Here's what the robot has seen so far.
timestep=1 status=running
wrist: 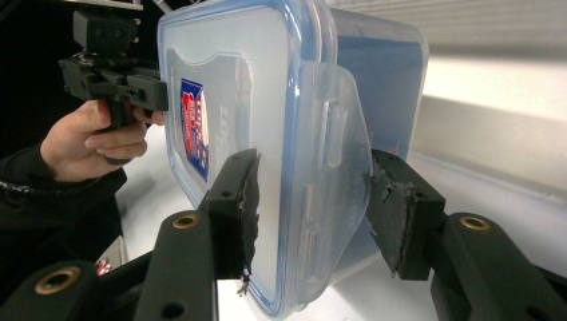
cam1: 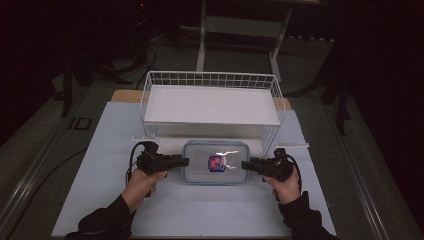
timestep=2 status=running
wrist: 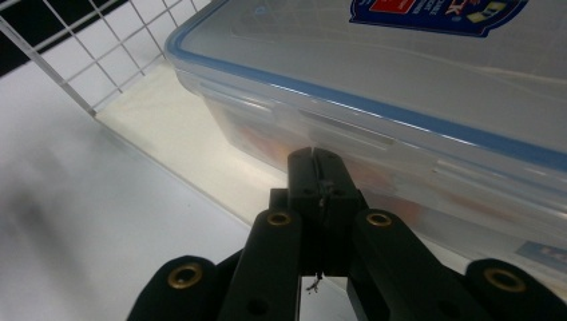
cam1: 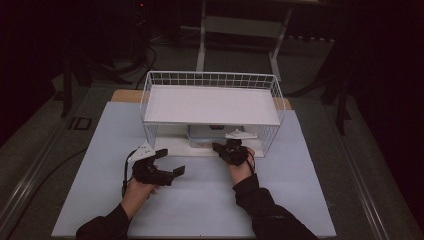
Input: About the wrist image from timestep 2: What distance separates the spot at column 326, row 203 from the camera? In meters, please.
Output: 0.078
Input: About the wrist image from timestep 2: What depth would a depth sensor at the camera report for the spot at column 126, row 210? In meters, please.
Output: 0.181
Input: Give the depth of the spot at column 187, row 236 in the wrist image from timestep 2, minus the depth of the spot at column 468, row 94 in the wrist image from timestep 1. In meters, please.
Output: -0.028
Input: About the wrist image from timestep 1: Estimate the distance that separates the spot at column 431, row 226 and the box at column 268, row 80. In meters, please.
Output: 0.062
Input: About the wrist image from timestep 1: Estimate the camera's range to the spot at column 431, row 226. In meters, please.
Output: 0.072
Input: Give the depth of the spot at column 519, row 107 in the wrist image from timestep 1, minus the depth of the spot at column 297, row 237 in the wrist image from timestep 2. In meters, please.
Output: 0.099
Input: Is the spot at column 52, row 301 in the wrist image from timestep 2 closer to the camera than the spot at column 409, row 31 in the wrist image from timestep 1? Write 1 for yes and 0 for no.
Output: 0
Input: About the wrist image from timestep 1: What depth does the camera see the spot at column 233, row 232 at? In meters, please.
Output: 0.073
